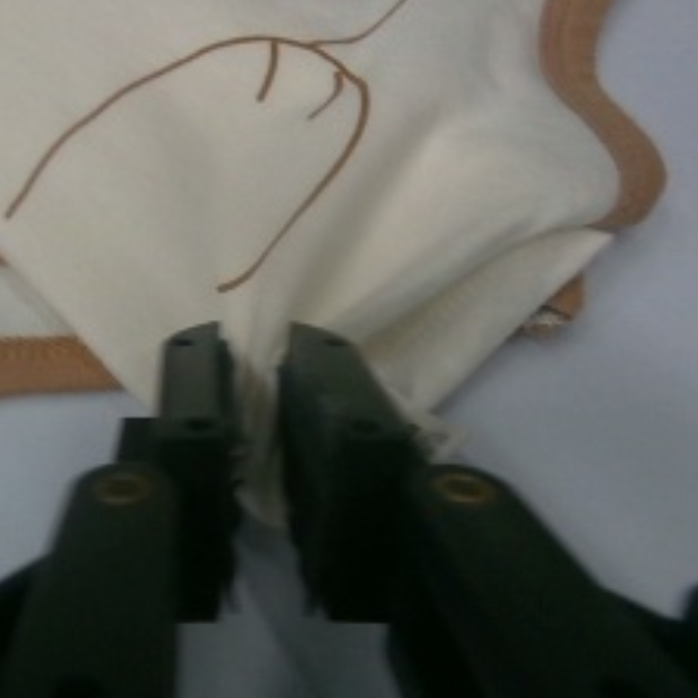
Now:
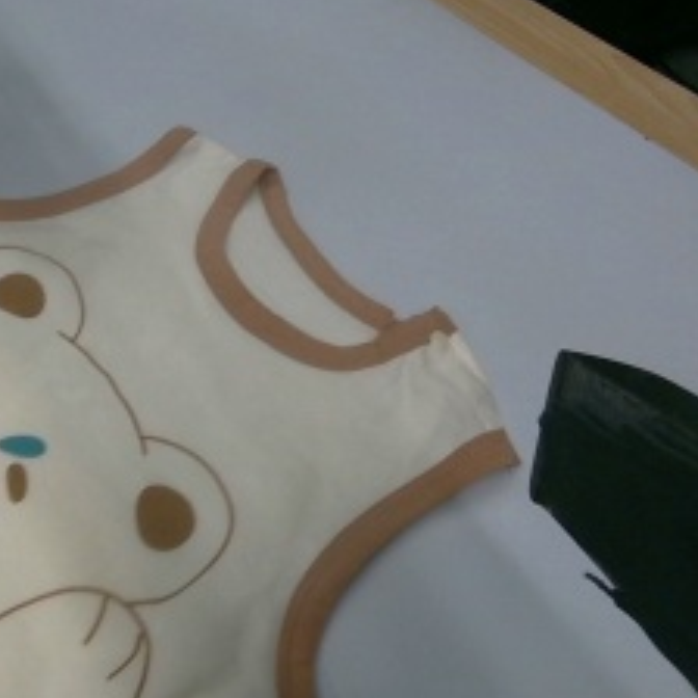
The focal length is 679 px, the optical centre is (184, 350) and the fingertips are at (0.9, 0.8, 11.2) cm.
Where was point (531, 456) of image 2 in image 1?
out of view
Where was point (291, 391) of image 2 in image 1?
out of view
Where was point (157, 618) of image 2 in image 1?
[356, 54]
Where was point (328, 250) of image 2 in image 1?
out of view
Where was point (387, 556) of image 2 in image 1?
out of view
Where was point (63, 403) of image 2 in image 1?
out of view
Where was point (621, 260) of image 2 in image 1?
out of view
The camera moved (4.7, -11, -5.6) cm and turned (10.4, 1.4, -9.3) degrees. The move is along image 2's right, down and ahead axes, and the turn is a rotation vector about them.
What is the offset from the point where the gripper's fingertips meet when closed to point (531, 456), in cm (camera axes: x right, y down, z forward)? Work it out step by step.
Match in image 1: out of view, so can't triangulate
Estimated depth ≈ 24.0 cm
Right of the camera = (x - centre x) · depth / focal length = (531 - 184) · 24.0 / 679 = 12.3 cm
Down from the camera = (y - centre y) · depth / focal length = (456 - 350) · 24.0 / 679 = 3.7 cm
Offset = (right, down, depth) - fingertips = (12.3, 3.7, 24.0) - (0.9, 0.8, 11.2) = (11.4, 2.9, 12.8) cm
Between the fingers? no
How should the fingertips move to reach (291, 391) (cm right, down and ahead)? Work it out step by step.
Match in image 1: out of view, so can't triangulate
Estimated depth ≈ 25.3 cm
Right of the camera = (x - centre x) · depth / focal length = (291 - 184) · 25.3 / 679 = 4.0 cm
Down from the camera = (y - centre y) · depth / focal length = (391 - 350) · 25.3 / 679 = 1.5 cm
Offset = (right, down, depth) - fingertips = (4.0, 1.5, 25.3) - (0.9, 0.8, 11.2) = (3.1, 0.7, 14.1) cm
Between the fingers? no
